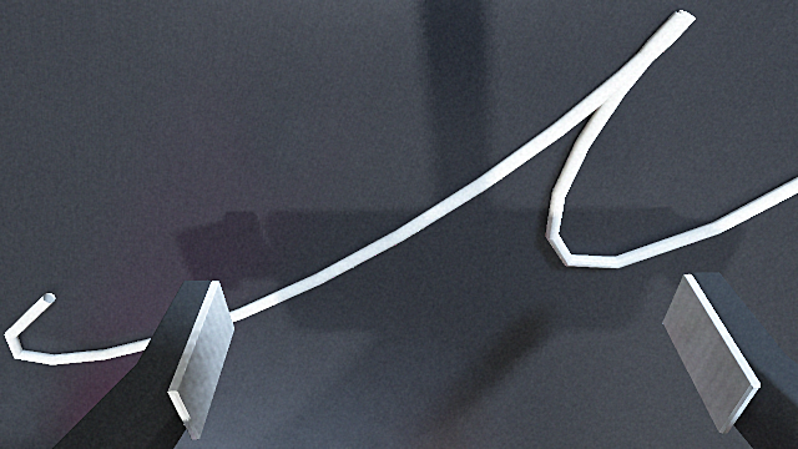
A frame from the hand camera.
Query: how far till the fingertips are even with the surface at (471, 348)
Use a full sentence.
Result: Ignoring sideways offset, the surface at (471, 348) is ahead of the fingertips along the tool axis by 3.4 cm.
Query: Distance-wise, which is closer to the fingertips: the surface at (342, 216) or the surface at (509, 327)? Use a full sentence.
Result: Measured against the surface at (342, 216) and the surface at (509, 327), the gripper tips sit closer to the surface at (342, 216).
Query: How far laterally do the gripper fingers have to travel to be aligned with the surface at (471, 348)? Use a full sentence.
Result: To be in line with the surface at (471, 348), the fingertips should slide 1.5 cm to the right.
